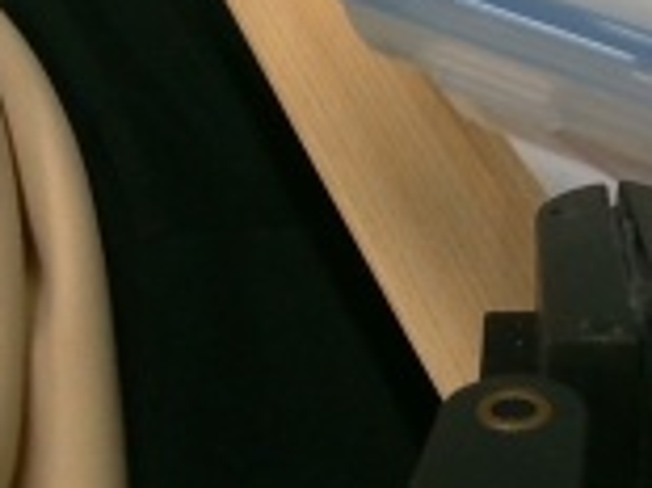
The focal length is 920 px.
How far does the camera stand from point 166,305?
0.919 feet

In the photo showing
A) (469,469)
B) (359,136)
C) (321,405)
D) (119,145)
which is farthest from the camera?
(119,145)

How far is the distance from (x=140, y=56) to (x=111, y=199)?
5.4 cm

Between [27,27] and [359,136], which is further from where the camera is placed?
[27,27]

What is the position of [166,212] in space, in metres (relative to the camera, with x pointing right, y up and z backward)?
(-0.046, 0.010, -0.296)

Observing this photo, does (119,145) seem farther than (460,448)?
Yes

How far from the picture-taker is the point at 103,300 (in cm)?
28.6

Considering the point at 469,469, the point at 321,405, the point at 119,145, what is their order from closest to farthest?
the point at 469,469
the point at 321,405
the point at 119,145

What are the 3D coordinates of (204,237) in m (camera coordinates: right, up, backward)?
(-0.034, 0.002, -0.287)

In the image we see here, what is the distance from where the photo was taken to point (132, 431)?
0.880ft

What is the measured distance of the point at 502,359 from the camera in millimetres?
90

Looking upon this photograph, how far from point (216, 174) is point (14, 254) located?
5.9cm

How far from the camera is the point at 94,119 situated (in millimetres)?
323

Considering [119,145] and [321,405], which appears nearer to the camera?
[321,405]

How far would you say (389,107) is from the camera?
193mm

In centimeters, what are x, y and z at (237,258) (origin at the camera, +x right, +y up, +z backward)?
(-2.4, -0.4, -27.6)

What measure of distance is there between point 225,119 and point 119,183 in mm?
38

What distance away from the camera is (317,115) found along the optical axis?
0.20 metres

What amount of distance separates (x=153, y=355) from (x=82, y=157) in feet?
0.26

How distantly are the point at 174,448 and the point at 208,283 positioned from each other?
0.05 meters

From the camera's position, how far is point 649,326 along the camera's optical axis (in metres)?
0.08

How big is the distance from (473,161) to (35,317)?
150 millimetres

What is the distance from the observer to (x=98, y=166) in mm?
313
